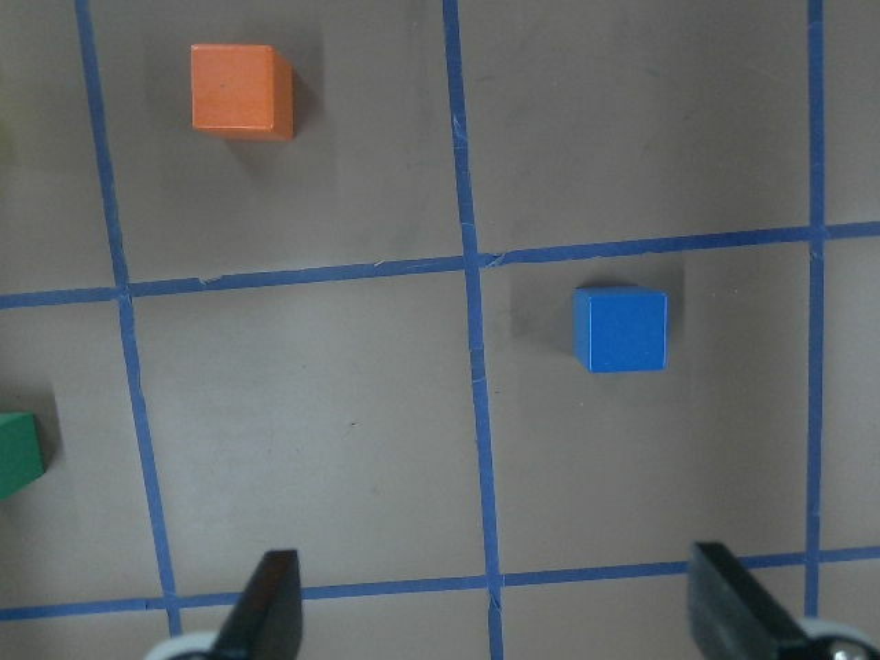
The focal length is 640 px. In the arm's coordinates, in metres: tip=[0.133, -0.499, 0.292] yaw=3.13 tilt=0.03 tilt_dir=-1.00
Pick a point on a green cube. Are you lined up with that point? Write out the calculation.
Green cube: at (19, 447)
Going straight down, the gripper lands at: (467, 374)
Gap right in the image ≈ -0.315 m
Gap up in the image ≈ -0.041 m
Image right, in the arm's axes = (cos(yaw), sin(yaw)) = (cos(3.13), sin(3.13)) = (-1.000, 0.012)
Image up, in the arm's axes = (-sin(yaw), cos(yaw)) = (-0.012, -1.000)
Move = gap right × image right + gap up × image up = -0.315 × (-1.000, 0.012) + (-0.041) × (-0.012, -1.000) = (0.315, 0.037) m
Target = tip + move = (0.133, -0.499) + (0.315, 0.037) = (0.448, -0.462) m
Length of the move = √(0.315² + 0.037²) = 0.317 m
Lined up (within 0.02 m)? 0.317 ≥ 0.02, so no
